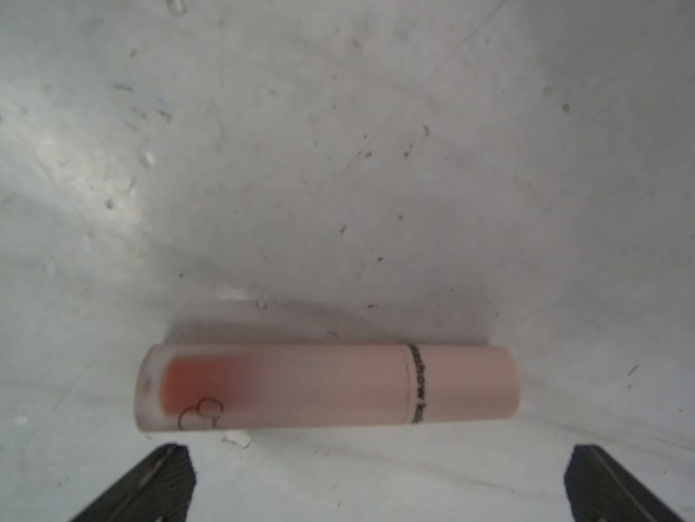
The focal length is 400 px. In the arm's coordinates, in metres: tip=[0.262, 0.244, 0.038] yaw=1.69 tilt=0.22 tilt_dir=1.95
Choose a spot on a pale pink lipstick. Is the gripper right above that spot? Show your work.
Pale pink lipstick: pixel (329, 386)
Going straight down, the gripper lands at: (366, 394)
Error right in the image ≈ -0.011 m
Error up in the image ≈ 0.018 m
Image right, in the arm's axes = (cos(yaw), sin(yaw)) = (cos(1.69), sin(1.69)) = (-0.119, 0.993)
Image up, in the arm's axes = (-sin(yaw), cos(yaw)) = (-0.993, -0.119)
Move = error right × image right + error up × image up = -0.011 × (-0.119, 0.993) + 0.018 × (-0.993, -0.119) = (-0.017, -0.013) m
Target = tip + move = (0.262, 0.244) + (-0.017, -0.013) = (0.245, 0.231) m
Distance to move = √((-0.017)² + (-0.013)²) = 0.021 m
Lined up (within 0.02 m)? 0.021 ≥ 0.02, so no
